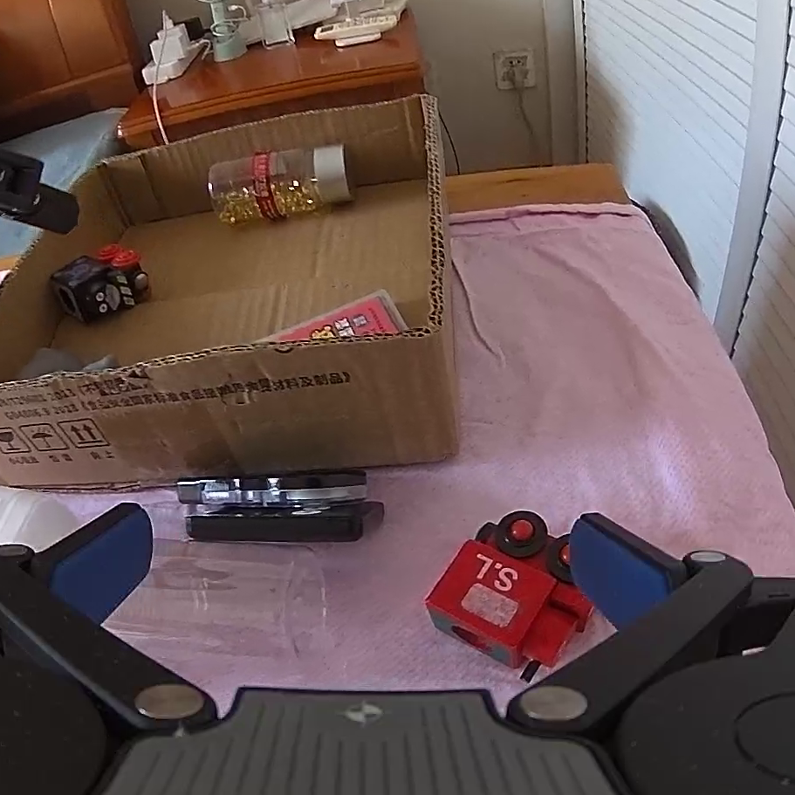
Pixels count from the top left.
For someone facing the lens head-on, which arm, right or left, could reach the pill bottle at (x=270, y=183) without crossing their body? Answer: Right.
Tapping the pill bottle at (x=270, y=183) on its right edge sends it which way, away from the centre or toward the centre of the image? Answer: Away from the centre.
